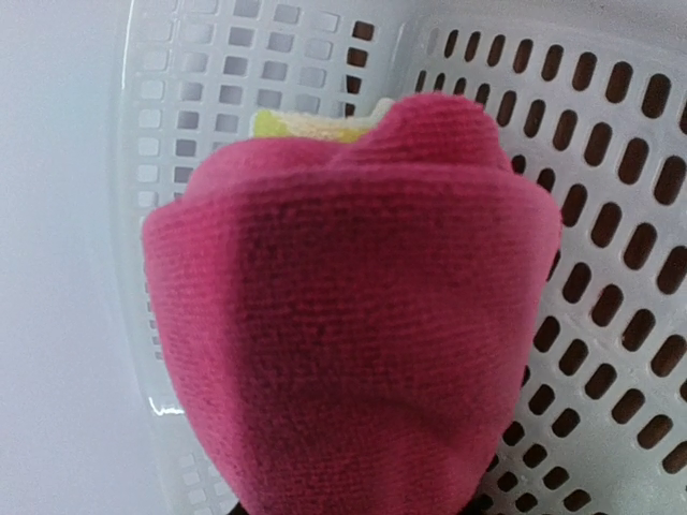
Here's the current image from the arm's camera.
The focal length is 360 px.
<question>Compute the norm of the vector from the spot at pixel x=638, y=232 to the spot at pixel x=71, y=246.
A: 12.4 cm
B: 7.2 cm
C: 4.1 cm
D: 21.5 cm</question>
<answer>D</answer>
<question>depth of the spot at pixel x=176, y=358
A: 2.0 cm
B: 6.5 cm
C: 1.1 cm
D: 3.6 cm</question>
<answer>B</answer>
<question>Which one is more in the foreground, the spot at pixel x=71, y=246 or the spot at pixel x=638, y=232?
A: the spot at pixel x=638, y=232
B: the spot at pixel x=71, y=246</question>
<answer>A</answer>
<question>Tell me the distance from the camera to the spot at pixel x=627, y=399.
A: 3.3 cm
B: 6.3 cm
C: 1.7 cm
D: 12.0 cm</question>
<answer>B</answer>
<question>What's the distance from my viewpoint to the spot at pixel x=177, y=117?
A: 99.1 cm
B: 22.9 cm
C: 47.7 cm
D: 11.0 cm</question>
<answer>D</answer>
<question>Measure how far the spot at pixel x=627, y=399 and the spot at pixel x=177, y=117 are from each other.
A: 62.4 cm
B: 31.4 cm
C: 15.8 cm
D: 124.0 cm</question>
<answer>C</answer>
